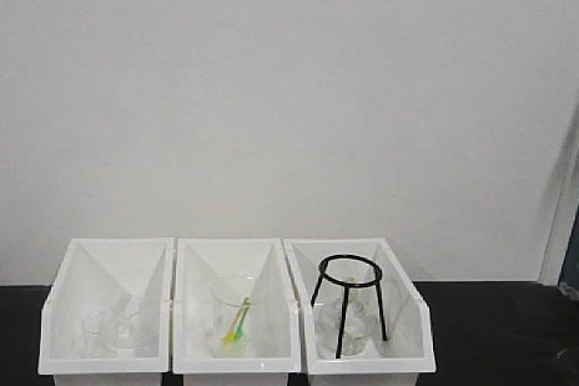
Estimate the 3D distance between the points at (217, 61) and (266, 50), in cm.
7.0
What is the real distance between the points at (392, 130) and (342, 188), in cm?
11.3
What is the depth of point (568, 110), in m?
0.915
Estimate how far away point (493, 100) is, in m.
0.906
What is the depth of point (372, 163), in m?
0.936
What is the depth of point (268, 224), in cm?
97.6
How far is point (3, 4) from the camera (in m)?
0.838
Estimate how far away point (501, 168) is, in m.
0.954
